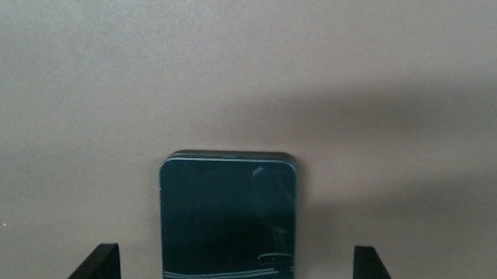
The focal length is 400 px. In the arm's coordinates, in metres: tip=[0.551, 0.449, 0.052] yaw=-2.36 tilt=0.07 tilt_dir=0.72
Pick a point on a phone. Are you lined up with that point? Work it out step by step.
Phone: at (228, 202)
Where the gripper would land: (250, 216)
Offset right in the image ≈ -0.011 m
Offset up in the image ≈ 0.007 m
Image right, in the arm's axes = (cos(yaw), sin(yaw)) = (cos(-2.36), sin(-2.36)) = (-0.710, -0.704)
Image up, in the arm's axes = (-sin(yaw), cos(yaw)) = (0.704, -0.710)
Move = offset right × image right + offset up × image up = -0.011 × (-0.710, -0.704) + 0.007 × (0.704, -0.710) = (0.013, 0.003) m
Goal = tip + move = (0.551, 0.449) + (0.013, 0.003) = (0.564, 0.452) m
Distance to move = √(0.013² + 0.003²) = 0.013 m
Lined up (within 0.02 m)? 0.013 < 0.02, so yes
